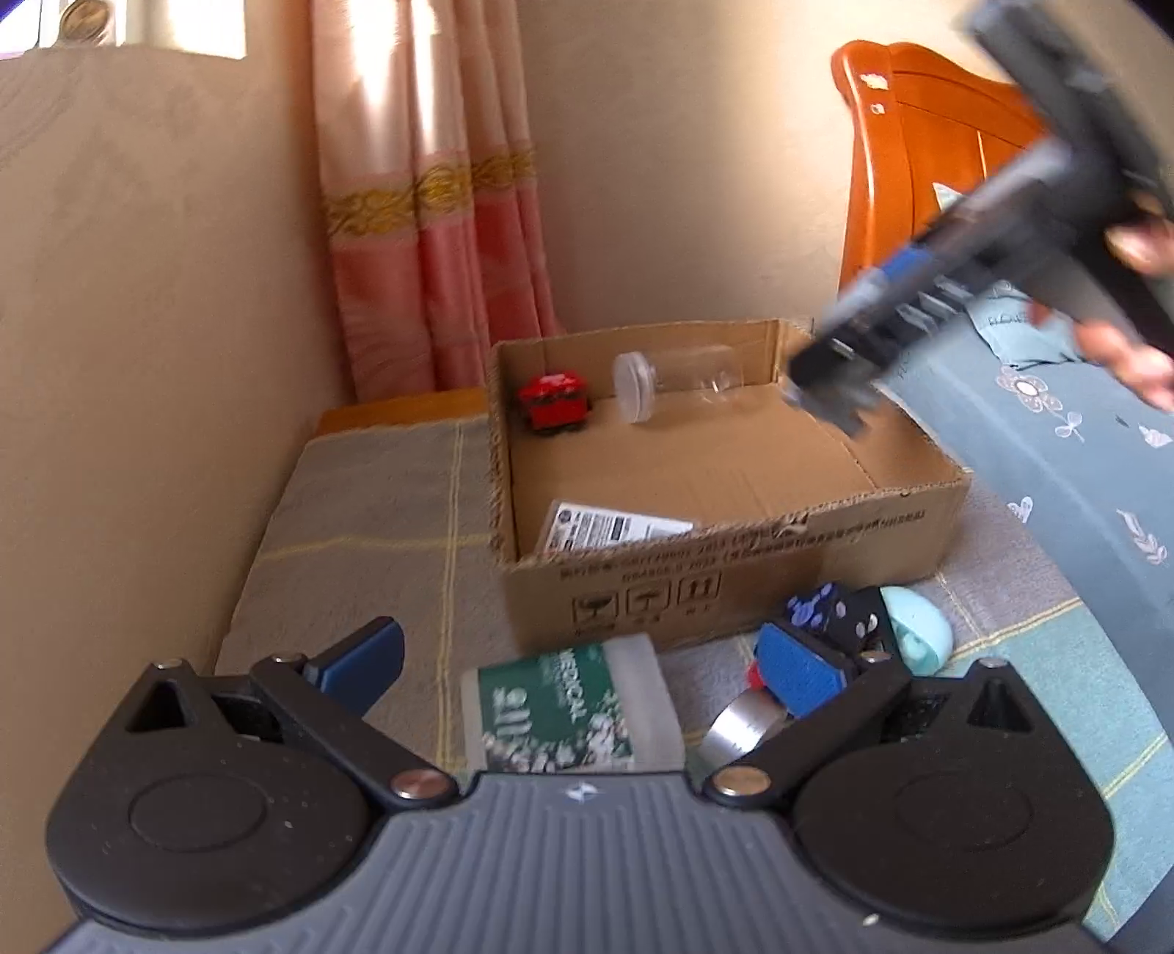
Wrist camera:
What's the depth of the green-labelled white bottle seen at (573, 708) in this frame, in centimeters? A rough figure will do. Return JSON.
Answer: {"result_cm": 20}
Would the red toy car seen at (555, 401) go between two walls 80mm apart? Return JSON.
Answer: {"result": true}
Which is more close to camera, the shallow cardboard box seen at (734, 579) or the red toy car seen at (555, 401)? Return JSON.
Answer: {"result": "shallow cardboard box"}
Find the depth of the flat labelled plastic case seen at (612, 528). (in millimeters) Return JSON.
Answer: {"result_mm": 303}
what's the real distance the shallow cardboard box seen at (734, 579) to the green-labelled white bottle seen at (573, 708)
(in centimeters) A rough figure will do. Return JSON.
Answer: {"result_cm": 10}
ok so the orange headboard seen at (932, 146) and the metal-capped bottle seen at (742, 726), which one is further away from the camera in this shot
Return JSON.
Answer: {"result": "orange headboard"}
